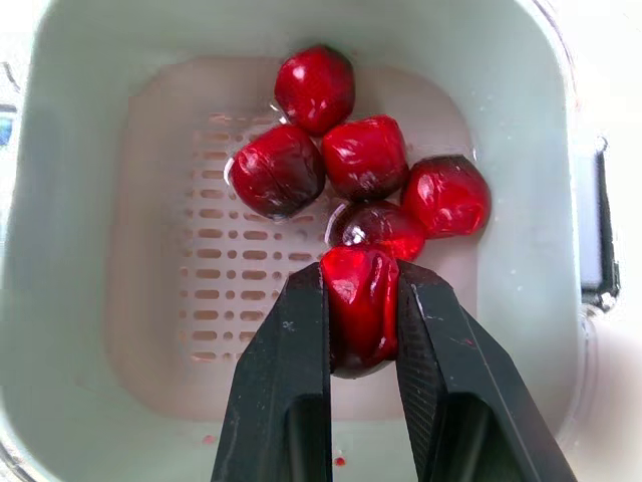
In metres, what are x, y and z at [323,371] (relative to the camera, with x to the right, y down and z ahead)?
(0.000, 0.020, 0.061)

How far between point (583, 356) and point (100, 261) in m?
0.143

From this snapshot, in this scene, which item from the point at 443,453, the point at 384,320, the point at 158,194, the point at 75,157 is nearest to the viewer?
the point at 443,453

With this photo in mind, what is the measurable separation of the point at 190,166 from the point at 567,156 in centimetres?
12.0

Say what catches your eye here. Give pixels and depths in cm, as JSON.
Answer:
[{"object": "colander", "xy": [172, 291], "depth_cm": 14.0}]

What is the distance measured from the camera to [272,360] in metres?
0.064

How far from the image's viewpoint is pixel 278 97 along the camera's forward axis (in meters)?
0.137

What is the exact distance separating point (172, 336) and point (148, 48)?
97 mm

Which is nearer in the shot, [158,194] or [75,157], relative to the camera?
[75,157]

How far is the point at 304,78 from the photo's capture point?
128mm

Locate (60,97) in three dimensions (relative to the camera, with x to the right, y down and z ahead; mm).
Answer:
(-69, -38, 104)

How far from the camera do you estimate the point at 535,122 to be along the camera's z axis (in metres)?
0.110

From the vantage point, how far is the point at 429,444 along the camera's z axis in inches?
2.46

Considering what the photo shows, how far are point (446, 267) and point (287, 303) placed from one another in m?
0.085

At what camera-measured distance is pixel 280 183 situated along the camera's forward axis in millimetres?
128

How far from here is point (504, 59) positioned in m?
0.111

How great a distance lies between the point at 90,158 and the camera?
0.120 m

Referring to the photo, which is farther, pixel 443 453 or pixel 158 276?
pixel 158 276
